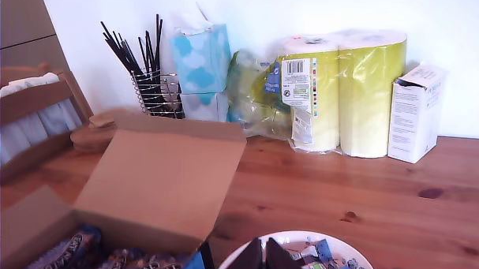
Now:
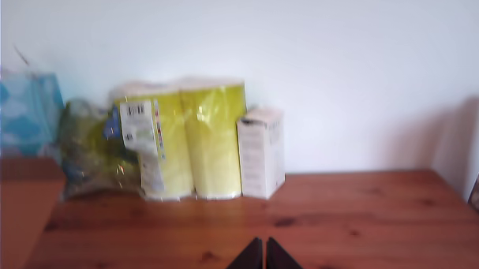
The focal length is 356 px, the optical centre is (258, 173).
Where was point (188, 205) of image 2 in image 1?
[332, 160]
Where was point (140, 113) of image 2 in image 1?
[299, 70]
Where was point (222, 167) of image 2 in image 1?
[371, 128]
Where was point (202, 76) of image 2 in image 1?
[361, 29]
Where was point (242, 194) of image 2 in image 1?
[387, 155]
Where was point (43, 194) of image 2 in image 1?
[229, 153]
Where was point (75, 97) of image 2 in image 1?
[241, 48]
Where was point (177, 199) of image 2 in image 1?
[323, 153]
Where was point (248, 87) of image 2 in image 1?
[410, 43]
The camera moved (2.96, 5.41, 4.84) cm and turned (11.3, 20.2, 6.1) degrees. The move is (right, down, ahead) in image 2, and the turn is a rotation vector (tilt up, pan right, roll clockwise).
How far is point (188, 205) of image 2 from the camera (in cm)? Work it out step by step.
In image 1: (332, 160)
Lens distortion: small
With the camera's turn undone = (332, 160) rotated by (-11.3, -20.2, -6.1) degrees = (207, 230)
Parallax in y = 230 - 205 = 25 px
Pixels from centre = 230 - 173 = 57 px
Depth = (focal length * move down - pixels from centre * move ahead) / parallax = (356 * 5.41 - 57 * 4.84) / 25 = (1925.96 - 275.88) / 25 = 1650.08 / 25 = 66.0 cm
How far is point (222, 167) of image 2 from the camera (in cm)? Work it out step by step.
In image 1: (371, 128)
Lens distortion: small
With the camera's turn undone = (371, 128) rotated by (-11.3, -20.2, -6.1) degrees = (240, 195)
Parallax in y = 195 - 167 = 28 px
Pixels from centre = 195 - 173 = 22 px
Depth = (focal length * move down - pixels from centre * move ahead) / parallax = (356 * 5.41 - 22 * 4.84) / 28 = (1925.96 - 106.48) / 28 = 1819.48 / 28 = 65.0 cm
